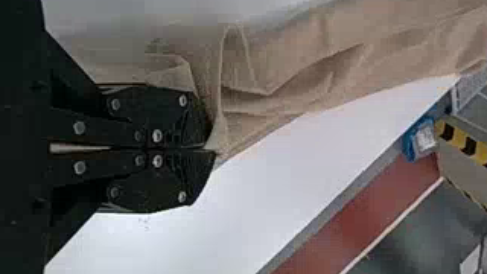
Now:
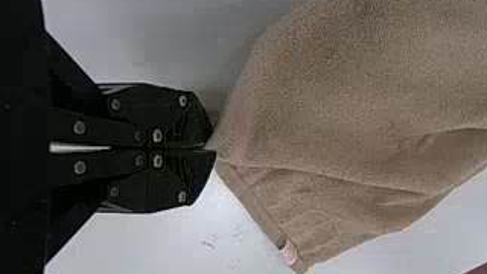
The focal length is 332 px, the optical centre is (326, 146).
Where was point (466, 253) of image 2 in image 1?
[354, 156]
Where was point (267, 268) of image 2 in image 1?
[178, 214]
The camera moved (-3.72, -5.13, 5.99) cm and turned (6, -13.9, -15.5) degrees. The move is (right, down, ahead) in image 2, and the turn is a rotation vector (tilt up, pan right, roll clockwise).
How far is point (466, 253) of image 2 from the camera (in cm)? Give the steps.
Same point in image 1: (354, 156)
Lens distortion: small
Without the rotation = (354, 156) rotated by (-6, 13.9, 15.5) degrees = (429, 211)
Parallax in y = 211 − 253 = -42 px
Pixels from centre = 211 − 146 = 65 px
Depth = (focal length × move down − pixels from centre × move ahead) ÷ parallax = (332 × (-5.13) − 65 × 5.99) ÷ (-42) = (-1703.16 − 389.35) ÷ (-42) = -2092.51 ÷ (-42) = 49.8 cm
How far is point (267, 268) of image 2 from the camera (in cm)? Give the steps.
Same point in image 1: (178, 214)
Lens distortion: small
Without the rotation = (178, 214) rotated by (-6, 13.9, 15.5) degrees = (248, 214)
Parallax in y = 214 − 268 = -54 px
Pixels from centre = 214 − 146 = 68 px
Depth = (focal length × move down − pixels from centre × move ahead) ÷ parallax = (332 × (-5.13) − 68 × 5.99) ÷ (-54) = (-1703.16 − 407.32) ÷ (-54) = -2110.48 ÷ (-54) = 39.1 cm
